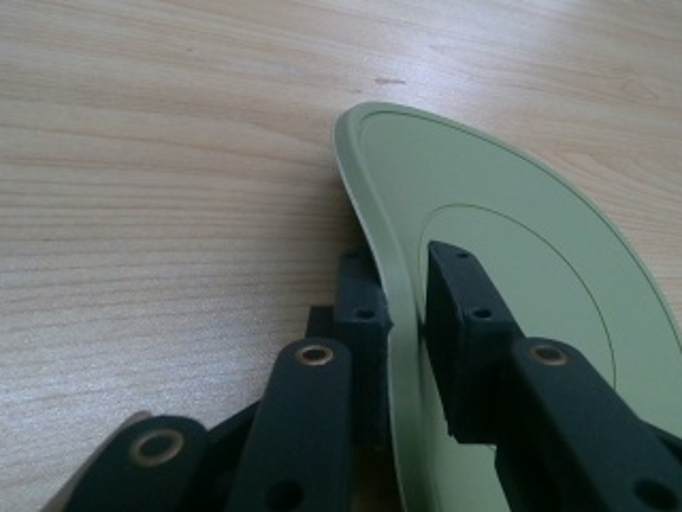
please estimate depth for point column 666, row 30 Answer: That's 31.6cm.
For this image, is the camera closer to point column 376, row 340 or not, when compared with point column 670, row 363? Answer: yes
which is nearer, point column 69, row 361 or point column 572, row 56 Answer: Going with point column 69, row 361.
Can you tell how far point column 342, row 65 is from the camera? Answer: The depth is 18.1cm.
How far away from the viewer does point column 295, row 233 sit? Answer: It's 13.9cm away.
